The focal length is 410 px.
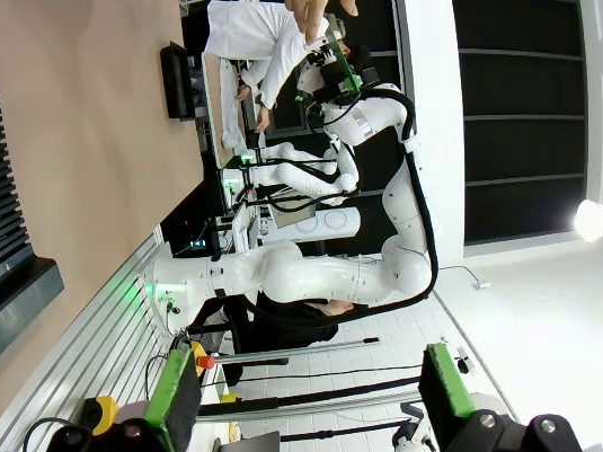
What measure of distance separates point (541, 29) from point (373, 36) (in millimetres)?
2411

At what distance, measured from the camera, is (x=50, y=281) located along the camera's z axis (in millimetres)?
304

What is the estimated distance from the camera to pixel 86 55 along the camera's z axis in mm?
480

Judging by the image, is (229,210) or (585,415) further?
(585,415)

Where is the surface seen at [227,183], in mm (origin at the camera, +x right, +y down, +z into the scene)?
(-393, -227, 2126)

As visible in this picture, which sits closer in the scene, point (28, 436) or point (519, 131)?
point (28, 436)

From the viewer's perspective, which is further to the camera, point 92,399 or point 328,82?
point 328,82

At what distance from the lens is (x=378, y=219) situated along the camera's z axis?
534.7 centimetres

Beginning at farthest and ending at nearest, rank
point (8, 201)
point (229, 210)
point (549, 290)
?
point (549, 290), point (229, 210), point (8, 201)

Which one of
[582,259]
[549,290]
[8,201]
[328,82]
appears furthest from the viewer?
[582,259]

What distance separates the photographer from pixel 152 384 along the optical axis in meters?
0.88

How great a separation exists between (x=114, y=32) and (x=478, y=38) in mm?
5127

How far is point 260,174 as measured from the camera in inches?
86.47

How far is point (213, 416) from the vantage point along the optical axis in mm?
743

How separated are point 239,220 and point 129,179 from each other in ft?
5.54

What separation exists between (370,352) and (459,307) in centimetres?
123.6

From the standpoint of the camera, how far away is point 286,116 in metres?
4.77

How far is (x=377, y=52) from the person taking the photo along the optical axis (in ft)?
15.21

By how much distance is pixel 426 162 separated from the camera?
4755 mm

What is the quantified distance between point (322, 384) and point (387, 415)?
0.65m

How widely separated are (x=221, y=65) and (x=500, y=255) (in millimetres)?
4600

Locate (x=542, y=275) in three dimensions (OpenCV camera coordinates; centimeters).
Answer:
(308.6, 61.5, 457.1)

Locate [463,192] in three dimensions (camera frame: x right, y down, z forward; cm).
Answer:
(205.6, -44.1, 489.5)
